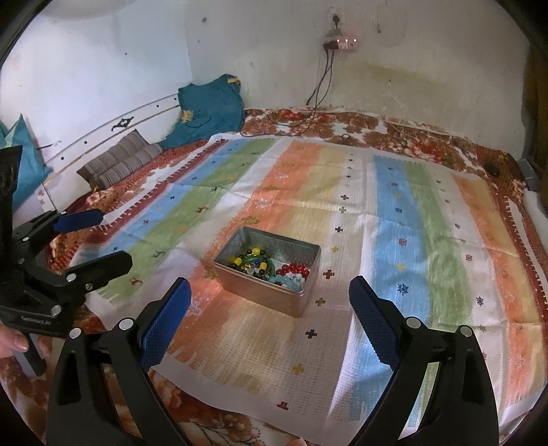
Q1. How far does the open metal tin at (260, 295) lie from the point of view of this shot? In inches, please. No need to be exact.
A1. 11

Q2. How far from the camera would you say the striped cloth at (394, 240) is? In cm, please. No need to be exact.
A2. 38

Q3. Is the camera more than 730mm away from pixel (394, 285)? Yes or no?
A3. No.

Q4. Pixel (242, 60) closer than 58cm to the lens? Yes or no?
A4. No.

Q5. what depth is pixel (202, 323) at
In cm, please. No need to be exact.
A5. 28

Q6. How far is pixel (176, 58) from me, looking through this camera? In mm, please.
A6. 934

